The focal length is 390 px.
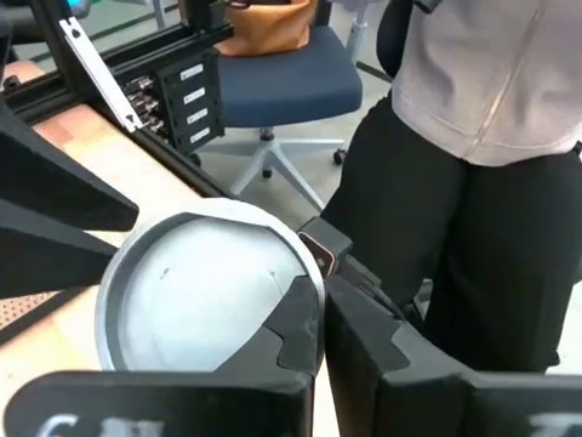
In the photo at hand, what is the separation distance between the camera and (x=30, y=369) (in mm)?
316

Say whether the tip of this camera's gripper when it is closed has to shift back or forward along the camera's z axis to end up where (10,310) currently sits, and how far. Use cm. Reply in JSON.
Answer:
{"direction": "forward", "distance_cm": 21.6}

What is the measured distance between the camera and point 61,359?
322mm

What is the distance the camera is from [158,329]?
10.8 cm

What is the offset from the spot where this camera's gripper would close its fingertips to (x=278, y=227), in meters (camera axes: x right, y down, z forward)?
(-0.011, -0.018, 0.001)

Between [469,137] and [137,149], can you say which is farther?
[469,137]

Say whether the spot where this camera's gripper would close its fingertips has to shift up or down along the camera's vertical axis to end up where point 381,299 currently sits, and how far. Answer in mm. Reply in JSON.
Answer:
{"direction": "down", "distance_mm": 51}

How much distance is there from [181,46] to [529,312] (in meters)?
0.661

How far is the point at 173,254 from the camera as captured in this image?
11.3 centimetres

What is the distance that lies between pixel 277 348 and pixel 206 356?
48 millimetres

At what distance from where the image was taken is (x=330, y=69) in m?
1.182

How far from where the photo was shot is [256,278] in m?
0.111

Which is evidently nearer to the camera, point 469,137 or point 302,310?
point 302,310

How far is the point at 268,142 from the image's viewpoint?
1.558 m

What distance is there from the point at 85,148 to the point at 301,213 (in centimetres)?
105.5

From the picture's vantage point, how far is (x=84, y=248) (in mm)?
120

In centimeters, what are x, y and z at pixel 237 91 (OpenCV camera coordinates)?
(-15.2, -35.4, 109.6)

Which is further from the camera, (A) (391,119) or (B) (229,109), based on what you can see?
(B) (229,109)

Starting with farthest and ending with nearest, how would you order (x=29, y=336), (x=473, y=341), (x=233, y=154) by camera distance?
1. (x=233, y=154)
2. (x=473, y=341)
3. (x=29, y=336)

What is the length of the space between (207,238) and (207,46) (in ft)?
2.085

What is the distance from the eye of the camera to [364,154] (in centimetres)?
68.2

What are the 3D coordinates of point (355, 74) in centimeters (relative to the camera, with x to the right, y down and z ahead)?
(19.2, -42.7, 117.5)

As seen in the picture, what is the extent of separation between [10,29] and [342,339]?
0.650ft

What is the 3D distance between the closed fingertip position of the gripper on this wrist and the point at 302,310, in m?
0.028

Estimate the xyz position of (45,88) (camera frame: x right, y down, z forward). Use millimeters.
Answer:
(-347, -184, 542)

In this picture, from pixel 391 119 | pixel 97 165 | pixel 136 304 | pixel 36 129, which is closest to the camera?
pixel 136 304

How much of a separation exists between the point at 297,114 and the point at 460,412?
1150 millimetres
